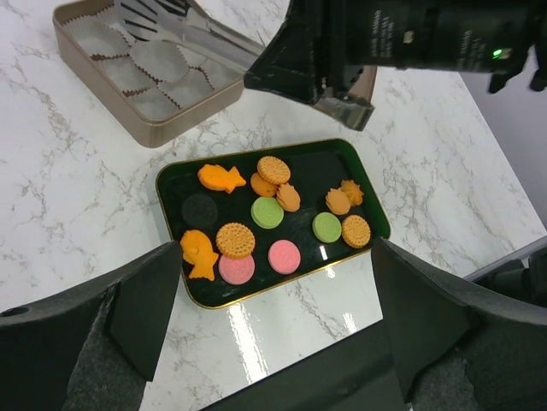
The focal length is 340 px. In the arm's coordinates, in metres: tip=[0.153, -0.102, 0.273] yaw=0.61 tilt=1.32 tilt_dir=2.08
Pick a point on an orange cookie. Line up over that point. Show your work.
Orange cookie: at (265, 188)
Spot straight below the gripper: (186, 313)
Error right in the picture ≈ 0.084 m
Error up in the picture ≈ 0.163 m
Picture right, in the arm's axes = (cos(yaw), sin(yaw)) = (cos(0.61), sin(0.61)) = (0.820, 0.573)
Picture up, in the arm's axes = (-sin(yaw), cos(yaw)) = (-0.573, 0.820)
Move = error right · picture right + error up · picture up = 0.084 · (0.820, 0.573) + 0.163 · (-0.573, 0.820) = (-0.025, 0.182) m
Goal = tip + move = (0.153, -0.102) + (-0.025, 0.182) = (0.128, 0.080) m
Length of the move = √((-0.025)² + 0.182²) = 0.184 m
Lined up before the move (within 0.02 m)? 0.184 ≥ 0.02, so no
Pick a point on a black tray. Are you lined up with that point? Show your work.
Black tray: at (320, 164)
Spot straight below the gripper: (186, 313)
Error right in the picture ≈ 0.178 m
Error up in the picture ≈ 0.229 m
Picture right, in the arm's axes = (cos(yaw), sin(yaw)) = (cos(0.61), sin(0.61)) = (0.820, 0.573)
Picture up, in the arm's axes = (-sin(yaw), cos(yaw)) = (-0.573, 0.820)
Move = error right · picture right + error up · picture up = 0.178 · (0.820, 0.573) + 0.229 · (-0.573, 0.820) = (0.015, 0.290) m
Goal = tip + move = (0.153, -0.102) + (0.015, 0.290) = (0.168, 0.188) m
Length of the move = √(0.015² + 0.290²) = 0.290 m
Lined up (within 0.02 m)? 0.290 ≥ 0.02, so no
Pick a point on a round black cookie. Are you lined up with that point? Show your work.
Round black cookie: at (200, 211)
Spot straight below the gripper: (186, 313)
Error right in the picture ≈ 0.001 m
Error up in the picture ≈ 0.116 m
Picture right, in the arm's axes = (cos(yaw), sin(yaw)) = (cos(0.61), sin(0.61)) = (0.820, 0.573)
Picture up, in the arm's axes = (-sin(yaw), cos(yaw)) = (-0.573, 0.820)
Move = error right · picture right + error up · picture up = 0.001 · (0.820, 0.573) + 0.116 · (-0.573, 0.820) = (-0.066, 0.096) m
Goal = tip + move = (0.153, -0.102) + (-0.066, 0.096) = (0.087, -0.006) m
Length of the move = √((-0.066)² + 0.096²) = 0.116 m
Lined up (within 0.02 m)? 0.116 ≥ 0.02, so no
